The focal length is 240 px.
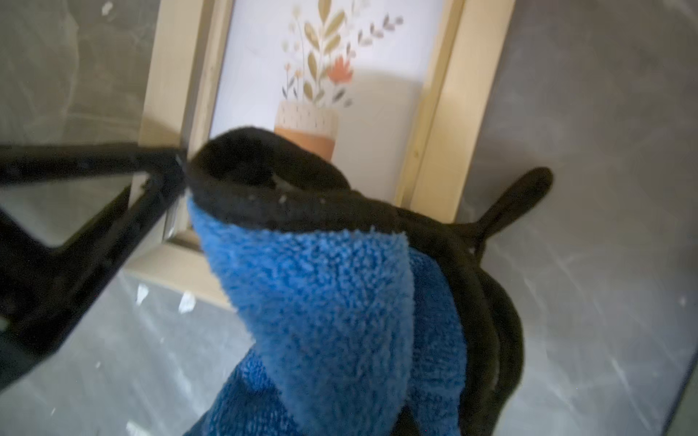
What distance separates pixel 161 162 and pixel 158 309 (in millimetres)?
88

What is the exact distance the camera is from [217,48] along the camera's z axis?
0.12 metres

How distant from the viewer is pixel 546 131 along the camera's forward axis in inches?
4.35

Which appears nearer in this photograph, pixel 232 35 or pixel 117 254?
pixel 117 254

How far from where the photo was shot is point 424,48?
0.358 ft

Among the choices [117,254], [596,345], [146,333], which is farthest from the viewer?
[146,333]

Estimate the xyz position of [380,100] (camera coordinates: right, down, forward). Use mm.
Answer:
(14, -51, 114)

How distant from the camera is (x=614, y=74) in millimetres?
106

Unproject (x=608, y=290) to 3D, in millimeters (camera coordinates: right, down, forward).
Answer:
(118, 31, 112)

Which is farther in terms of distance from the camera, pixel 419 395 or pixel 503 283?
pixel 503 283

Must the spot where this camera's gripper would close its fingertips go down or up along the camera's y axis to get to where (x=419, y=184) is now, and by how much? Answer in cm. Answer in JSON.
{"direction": "up", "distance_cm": 6.4}

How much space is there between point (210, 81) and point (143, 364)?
161 mm

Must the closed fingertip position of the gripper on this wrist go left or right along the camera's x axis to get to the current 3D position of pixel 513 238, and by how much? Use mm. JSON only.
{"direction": "right", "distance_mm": 76}

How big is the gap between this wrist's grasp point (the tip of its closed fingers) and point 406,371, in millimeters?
45

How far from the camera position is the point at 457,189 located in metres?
0.10

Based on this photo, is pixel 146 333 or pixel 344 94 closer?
pixel 344 94

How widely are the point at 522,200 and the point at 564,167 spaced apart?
0.03 metres

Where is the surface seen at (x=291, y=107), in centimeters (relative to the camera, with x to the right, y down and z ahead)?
(-2.9, -5.0, 11.9)

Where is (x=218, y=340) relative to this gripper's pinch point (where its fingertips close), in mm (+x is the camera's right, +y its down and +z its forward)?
(-77, 15, 45)

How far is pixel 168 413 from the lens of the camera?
15.0 centimetres

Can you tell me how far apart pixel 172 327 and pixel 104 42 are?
156 mm

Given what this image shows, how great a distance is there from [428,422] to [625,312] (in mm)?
117

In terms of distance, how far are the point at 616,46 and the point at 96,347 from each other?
0.32 metres

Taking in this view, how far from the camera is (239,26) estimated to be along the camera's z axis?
121mm

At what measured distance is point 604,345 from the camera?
11.4 centimetres

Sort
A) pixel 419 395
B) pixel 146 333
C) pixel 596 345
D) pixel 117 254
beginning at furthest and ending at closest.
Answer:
pixel 146 333
pixel 596 345
pixel 117 254
pixel 419 395

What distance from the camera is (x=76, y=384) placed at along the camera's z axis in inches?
6.25
